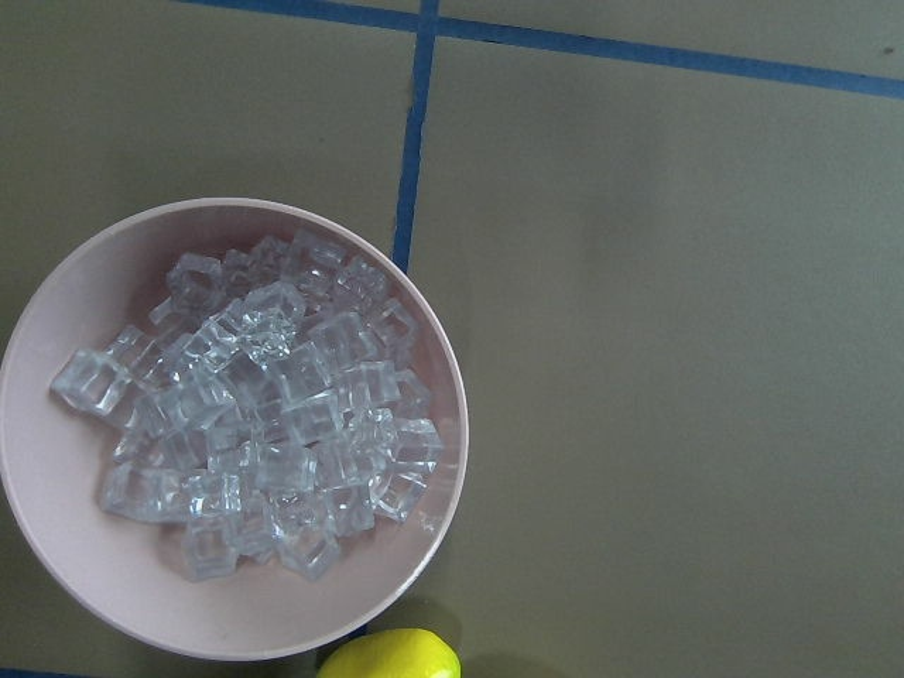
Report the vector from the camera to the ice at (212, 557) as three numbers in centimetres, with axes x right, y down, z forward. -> (-12.3, 11.2, 33.2)
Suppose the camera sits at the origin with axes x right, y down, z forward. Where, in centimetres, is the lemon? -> (-2.9, 17.2, 35.4)
